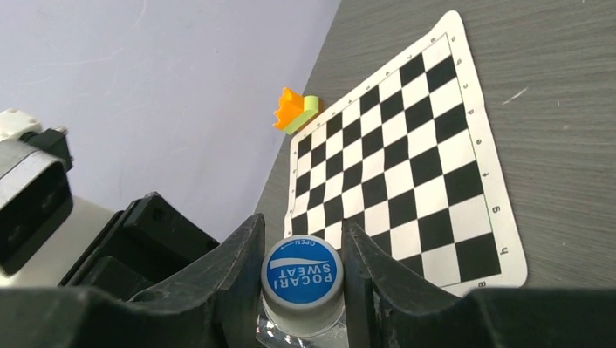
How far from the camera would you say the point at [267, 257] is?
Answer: About 13.6 centimeters.
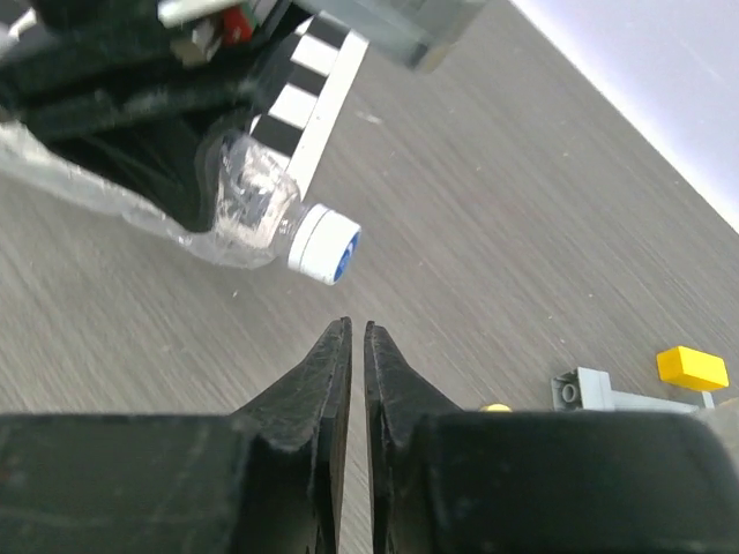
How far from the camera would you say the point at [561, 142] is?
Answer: About 53.9 centimeters.
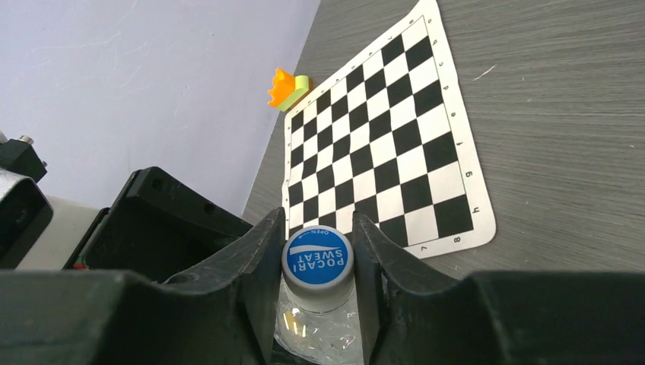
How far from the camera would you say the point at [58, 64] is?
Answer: About 53.0 centimeters.
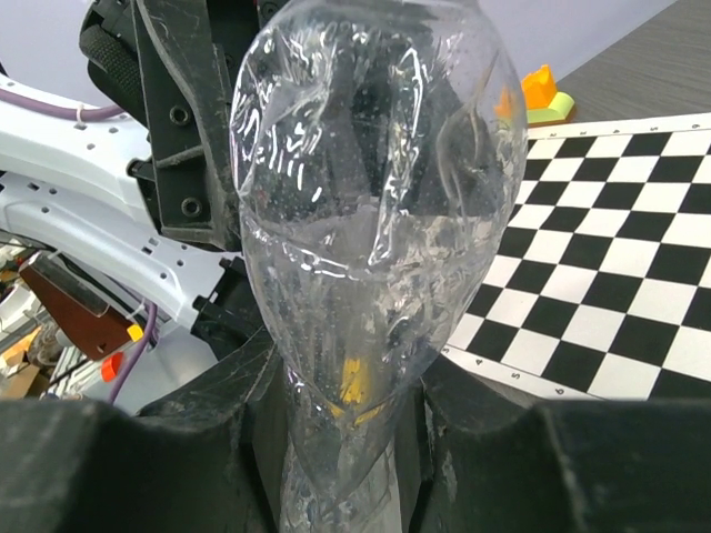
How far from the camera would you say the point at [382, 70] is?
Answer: About 8.2 centimeters.
